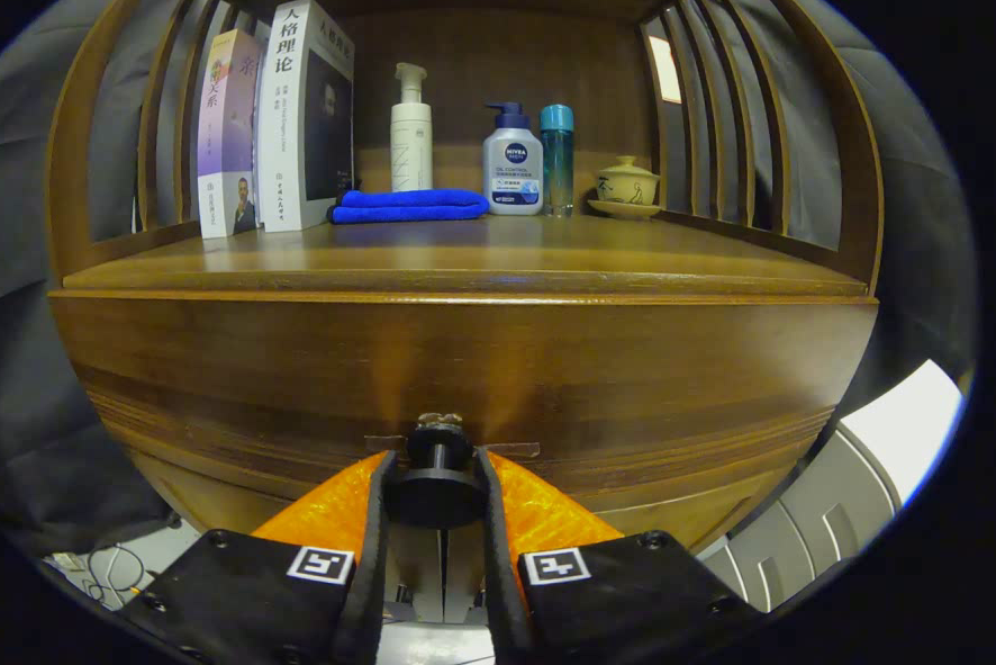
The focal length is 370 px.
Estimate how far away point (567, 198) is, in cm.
35.8
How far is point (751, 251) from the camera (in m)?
0.194
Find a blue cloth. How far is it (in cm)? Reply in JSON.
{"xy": [433, 204], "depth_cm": 30.6}
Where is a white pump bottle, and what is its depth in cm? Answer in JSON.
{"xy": [408, 114], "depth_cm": 32.1}
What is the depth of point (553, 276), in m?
0.124
